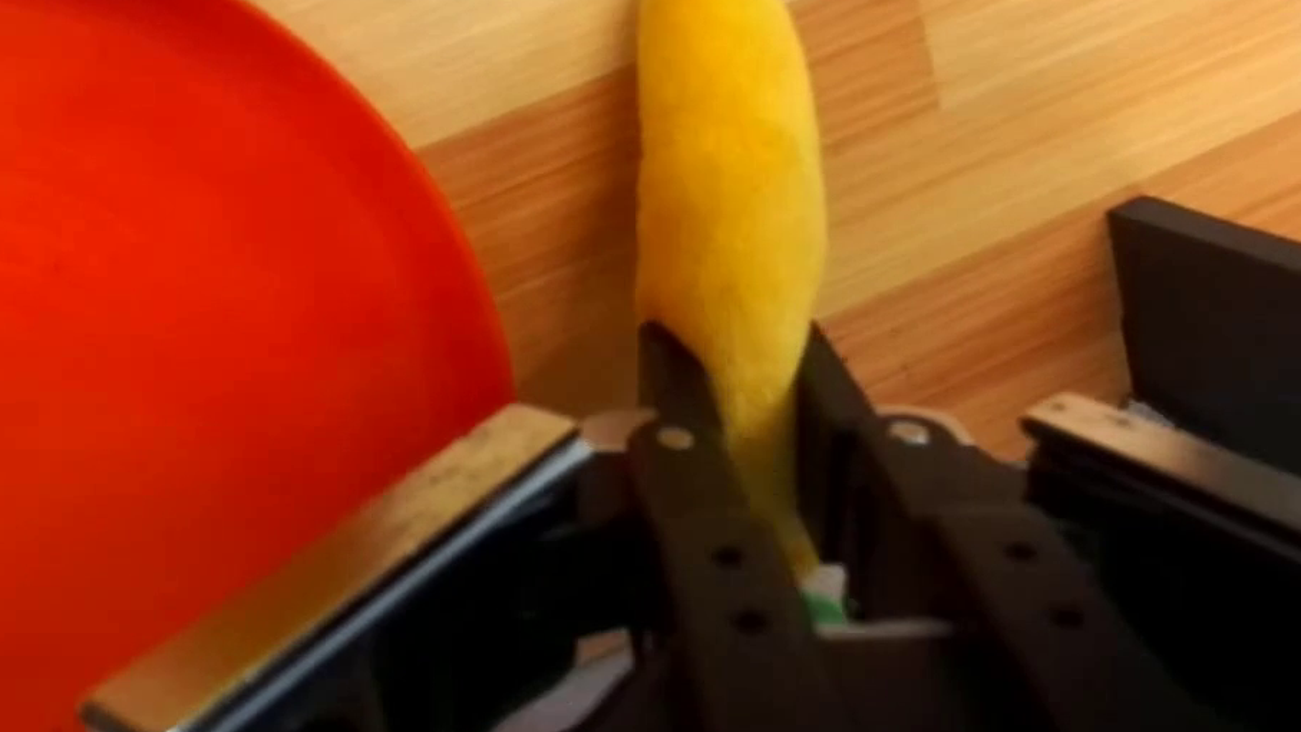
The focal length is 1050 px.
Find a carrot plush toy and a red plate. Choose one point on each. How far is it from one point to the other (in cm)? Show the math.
Carrot plush toy: at (730, 135), depth ≈ 15.3 cm
Red plate: at (6, 264), depth ≈ 16.6 cm
Difference across the image ≈ 11.4 cm
Depth difference = 16.6 − 15.3 = 1.3 cm
Straight-line distance = √(difference across the image² + depth difference²) = √(11.4² + 1.3²) = 11.5 cm
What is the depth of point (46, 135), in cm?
16.2
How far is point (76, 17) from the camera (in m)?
0.16
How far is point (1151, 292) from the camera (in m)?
0.21
